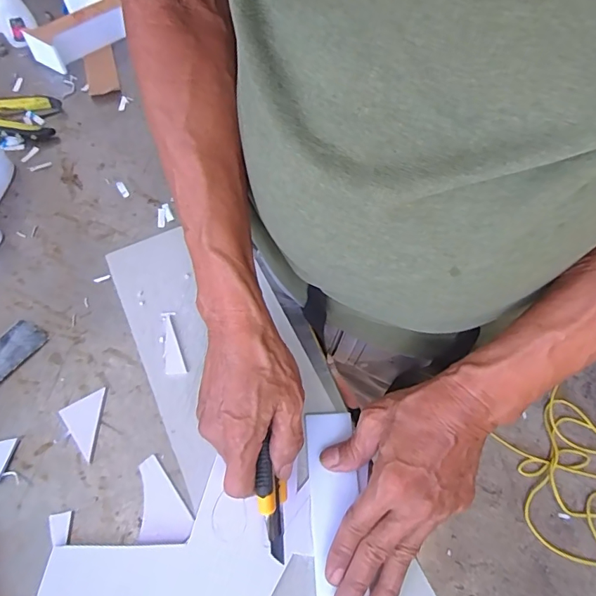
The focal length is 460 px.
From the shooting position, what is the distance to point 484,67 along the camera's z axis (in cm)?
19.4

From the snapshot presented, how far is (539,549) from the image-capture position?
40.03 inches

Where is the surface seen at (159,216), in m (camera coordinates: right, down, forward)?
(-0.152, -0.089, 0.508)

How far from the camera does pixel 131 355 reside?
1.423 feet

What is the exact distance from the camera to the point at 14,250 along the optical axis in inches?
19.38

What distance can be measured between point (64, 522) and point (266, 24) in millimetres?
384

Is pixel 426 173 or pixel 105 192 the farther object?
pixel 105 192

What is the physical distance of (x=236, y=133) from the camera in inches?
13.30

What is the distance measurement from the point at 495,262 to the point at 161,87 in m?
0.246

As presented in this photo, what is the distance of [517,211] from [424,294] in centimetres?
7.4

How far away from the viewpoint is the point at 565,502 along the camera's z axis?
105.5 cm

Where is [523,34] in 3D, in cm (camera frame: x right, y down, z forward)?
(8.7, -10.2, 17.9)

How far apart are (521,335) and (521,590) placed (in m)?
0.952

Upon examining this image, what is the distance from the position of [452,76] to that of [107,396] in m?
0.369

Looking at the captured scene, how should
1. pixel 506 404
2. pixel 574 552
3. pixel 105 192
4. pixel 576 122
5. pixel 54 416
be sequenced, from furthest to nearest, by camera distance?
pixel 574 552
pixel 105 192
pixel 54 416
pixel 506 404
pixel 576 122

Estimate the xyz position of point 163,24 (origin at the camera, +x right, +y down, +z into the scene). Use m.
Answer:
(-0.090, -0.182, 0.310)

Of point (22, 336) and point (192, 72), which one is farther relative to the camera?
point (22, 336)

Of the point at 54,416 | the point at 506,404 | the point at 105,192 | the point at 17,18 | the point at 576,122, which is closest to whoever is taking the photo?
the point at 576,122

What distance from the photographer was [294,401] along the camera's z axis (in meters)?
0.333

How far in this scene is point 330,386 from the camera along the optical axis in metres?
0.418

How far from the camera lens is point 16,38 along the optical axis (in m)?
0.633

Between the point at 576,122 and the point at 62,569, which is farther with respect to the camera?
the point at 62,569

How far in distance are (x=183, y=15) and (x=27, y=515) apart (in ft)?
1.299
